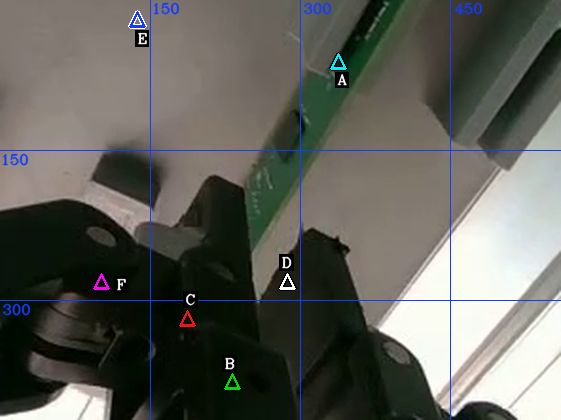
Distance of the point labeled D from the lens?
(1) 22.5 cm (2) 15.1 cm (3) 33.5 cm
2

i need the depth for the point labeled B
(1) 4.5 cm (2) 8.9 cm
2

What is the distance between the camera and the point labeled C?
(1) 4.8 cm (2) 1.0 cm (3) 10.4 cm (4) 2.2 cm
3

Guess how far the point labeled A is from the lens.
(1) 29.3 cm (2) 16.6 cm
2

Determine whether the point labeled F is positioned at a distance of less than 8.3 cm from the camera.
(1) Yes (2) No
2

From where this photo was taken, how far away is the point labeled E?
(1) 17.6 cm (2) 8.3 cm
1

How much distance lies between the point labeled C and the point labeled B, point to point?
1.8 cm.

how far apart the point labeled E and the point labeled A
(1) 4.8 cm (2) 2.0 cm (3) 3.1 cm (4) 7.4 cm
1

